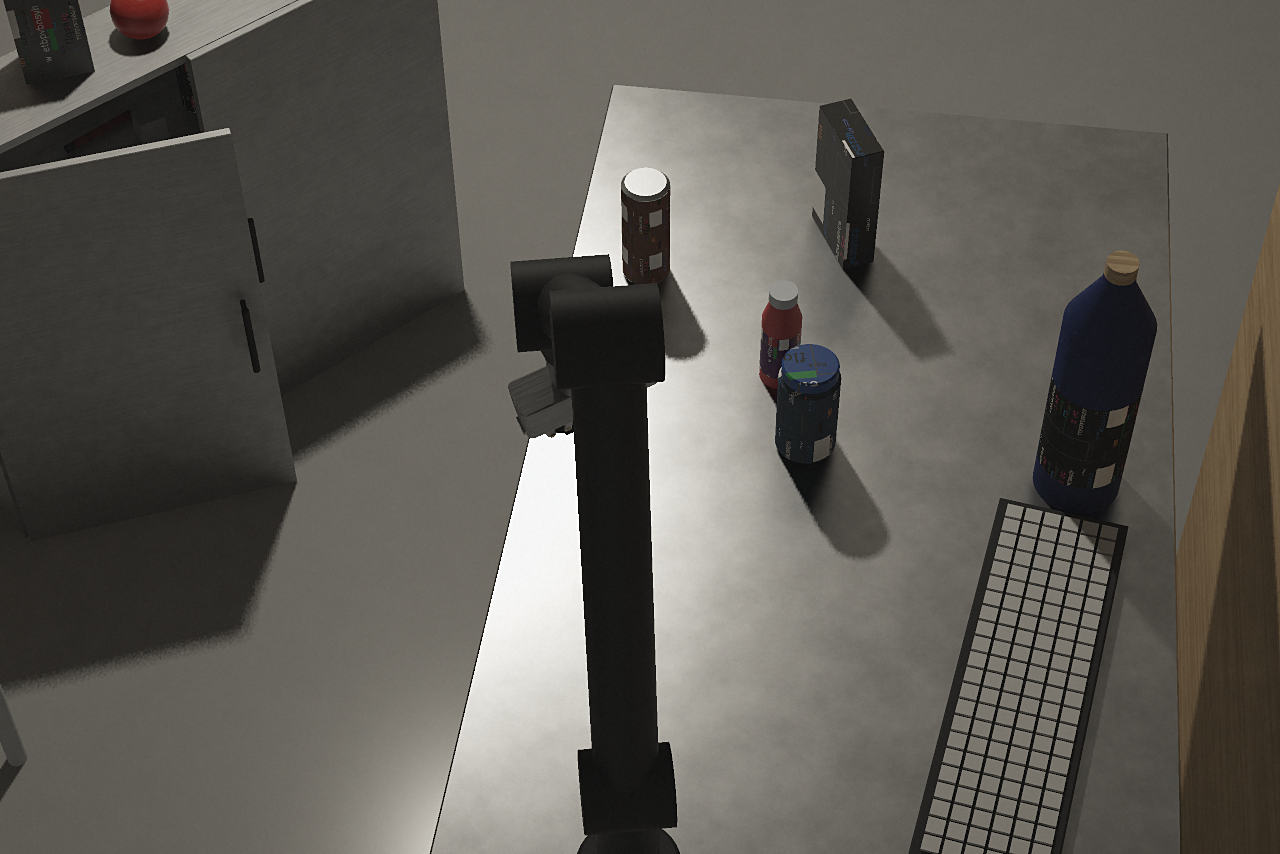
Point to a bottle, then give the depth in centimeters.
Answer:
(1095, 390), 210.6 centimeters

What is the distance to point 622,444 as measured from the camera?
1607 millimetres

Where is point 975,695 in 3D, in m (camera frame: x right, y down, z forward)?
(0.314, 0.251, 2.074)

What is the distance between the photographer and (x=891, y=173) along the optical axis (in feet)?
8.48

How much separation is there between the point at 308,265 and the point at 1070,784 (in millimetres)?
1828

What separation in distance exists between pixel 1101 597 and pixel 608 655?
63.3cm

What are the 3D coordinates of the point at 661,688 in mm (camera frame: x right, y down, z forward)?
(20, 248, 2103)

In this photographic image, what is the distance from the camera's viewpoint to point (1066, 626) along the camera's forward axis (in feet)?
6.98

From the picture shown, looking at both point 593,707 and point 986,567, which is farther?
point 986,567

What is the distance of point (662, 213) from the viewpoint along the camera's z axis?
2387 mm

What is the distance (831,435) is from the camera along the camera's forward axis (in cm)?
226.6

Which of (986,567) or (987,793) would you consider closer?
(987,793)

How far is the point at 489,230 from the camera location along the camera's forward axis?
153.28 inches

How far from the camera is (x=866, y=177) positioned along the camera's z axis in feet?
7.82

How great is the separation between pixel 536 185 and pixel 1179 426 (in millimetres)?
1206

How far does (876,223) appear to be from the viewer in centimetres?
244.1

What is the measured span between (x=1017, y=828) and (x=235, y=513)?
70.54 inches

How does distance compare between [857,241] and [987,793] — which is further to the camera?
[857,241]

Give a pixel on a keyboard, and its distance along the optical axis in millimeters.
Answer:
[1022, 686], 2084 millimeters
